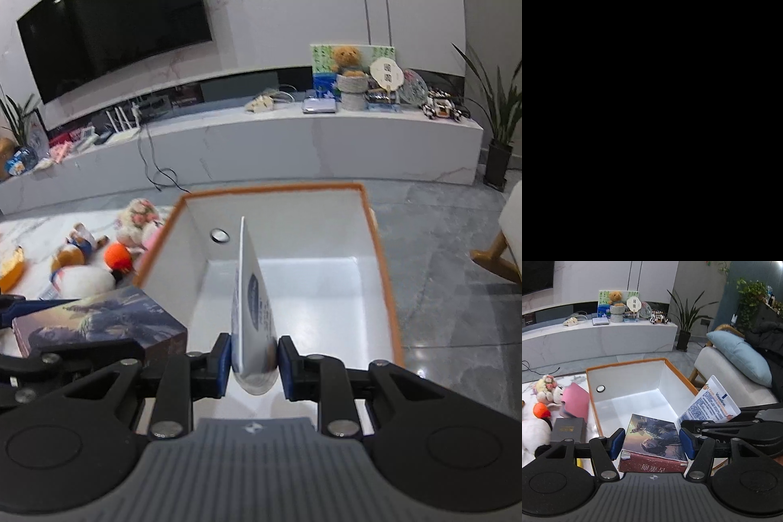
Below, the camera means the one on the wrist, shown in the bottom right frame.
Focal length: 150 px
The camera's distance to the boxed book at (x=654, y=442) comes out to 4.8in.
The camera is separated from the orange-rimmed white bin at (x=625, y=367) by 14.1in.
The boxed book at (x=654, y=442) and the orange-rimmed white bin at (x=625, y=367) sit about 10.5in from each other.
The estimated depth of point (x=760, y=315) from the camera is 61.6in.
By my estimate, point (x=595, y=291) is 42.5in from the camera.
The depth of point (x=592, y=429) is 13.0in.
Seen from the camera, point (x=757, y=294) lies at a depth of 53.1in.
